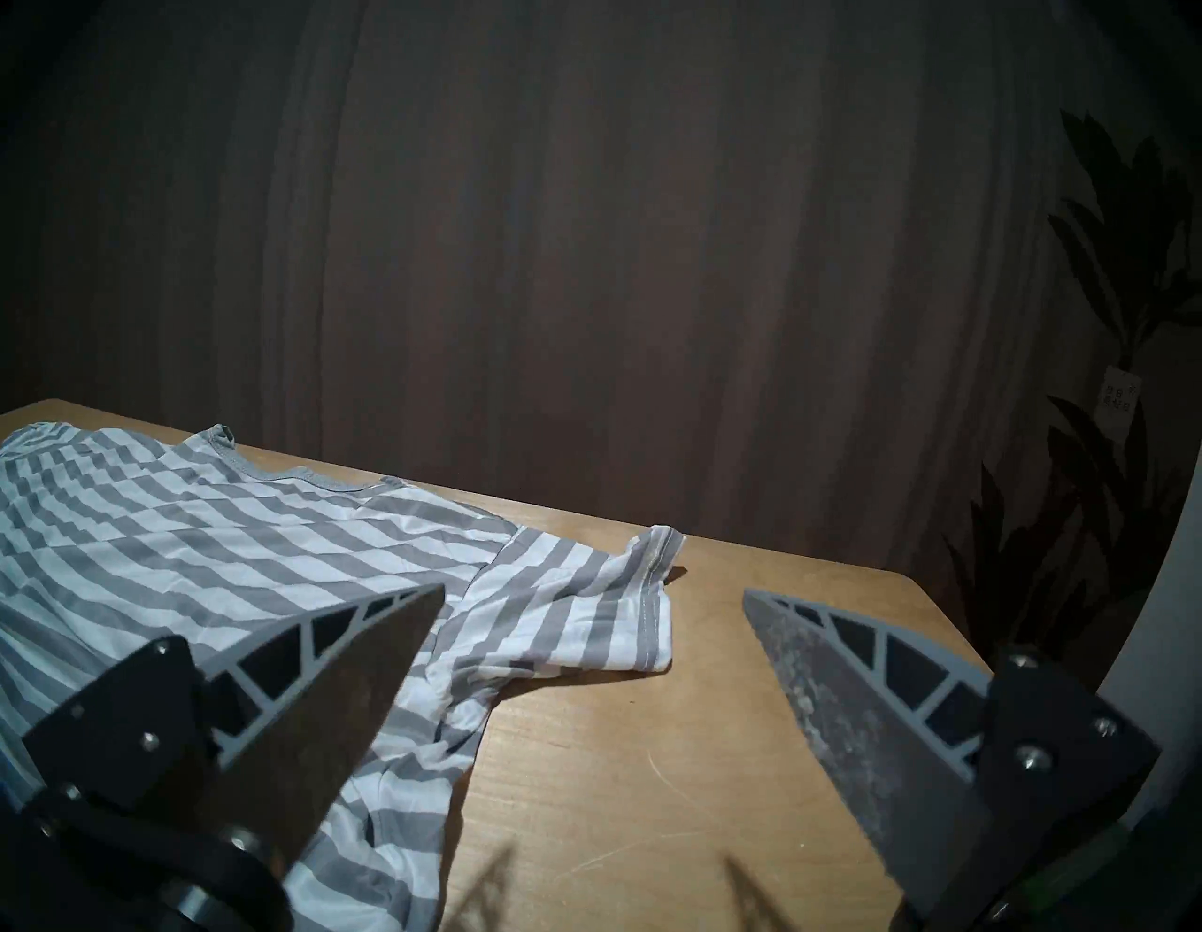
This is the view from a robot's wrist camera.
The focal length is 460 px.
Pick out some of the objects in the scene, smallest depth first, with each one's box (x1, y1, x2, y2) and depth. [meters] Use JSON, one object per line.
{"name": "gray white striped shirt", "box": [0, 423, 683, 932], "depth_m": 0.217}
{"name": "dark green plant", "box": [944, 465, 1078, 659], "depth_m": 0.773}
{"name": "dark curtain", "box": [0, 0, 1197, 617], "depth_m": 0.877}

